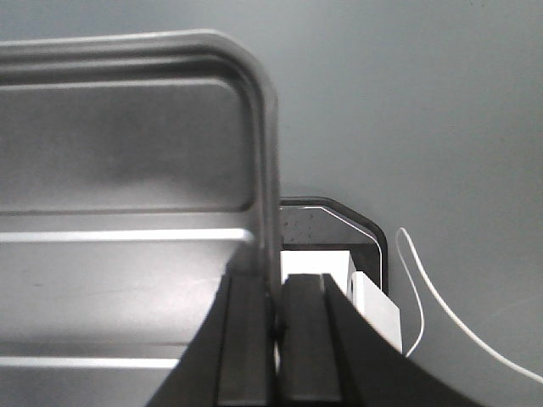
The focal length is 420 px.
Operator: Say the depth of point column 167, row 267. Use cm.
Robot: 14.5 cm
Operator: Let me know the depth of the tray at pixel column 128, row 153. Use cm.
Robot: 13.3 cm
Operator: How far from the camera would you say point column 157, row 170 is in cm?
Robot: 13.4 cm
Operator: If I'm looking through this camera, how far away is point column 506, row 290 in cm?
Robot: 116.2 cm
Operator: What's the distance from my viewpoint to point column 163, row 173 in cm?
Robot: 13.5 cm
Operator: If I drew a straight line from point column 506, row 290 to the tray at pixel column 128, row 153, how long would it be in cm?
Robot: 127.5 cm
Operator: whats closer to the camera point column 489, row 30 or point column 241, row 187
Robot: Point column 241, row 187
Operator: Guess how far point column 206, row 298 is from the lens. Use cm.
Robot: 15.2 cm
